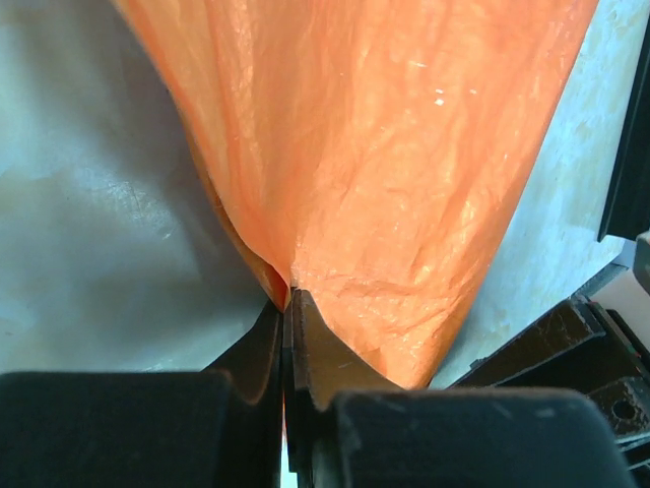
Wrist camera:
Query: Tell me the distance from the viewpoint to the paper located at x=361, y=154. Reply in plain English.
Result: The camera is separated from the paper located at x=361, y=154 by 15.6 centimeters.
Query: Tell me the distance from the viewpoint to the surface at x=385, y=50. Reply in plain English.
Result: The camera is separated from the surface at x=385, y=50 by 14.9 centimeters.
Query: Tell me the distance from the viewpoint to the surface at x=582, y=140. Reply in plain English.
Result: The camera is separated from the surface at x=582, y=140 by 33.8 centimeters.
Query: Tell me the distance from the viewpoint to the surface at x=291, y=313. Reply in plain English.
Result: The camera is separated from the surface at x=291, y=313 by 12.2 centimeters.
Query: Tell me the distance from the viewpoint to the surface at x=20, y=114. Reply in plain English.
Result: The camera is separated from the surface at x=20, y=114 by 8.1 centimeters.
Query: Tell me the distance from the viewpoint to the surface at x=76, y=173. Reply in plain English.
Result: The camera is separated from the surface at x=76, y=173 by 9.2 centimeters.
